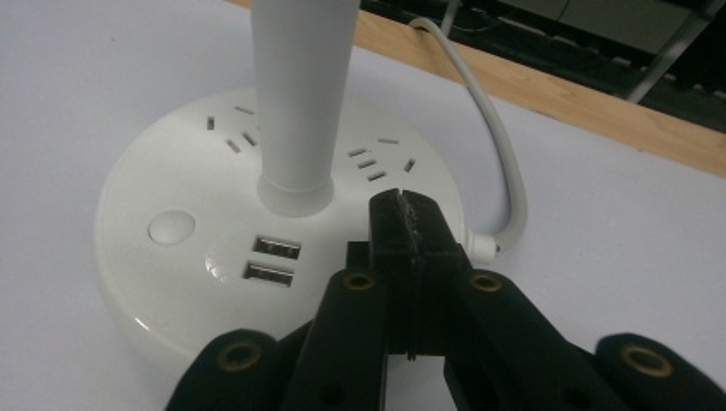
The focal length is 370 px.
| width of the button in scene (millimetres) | 12 |
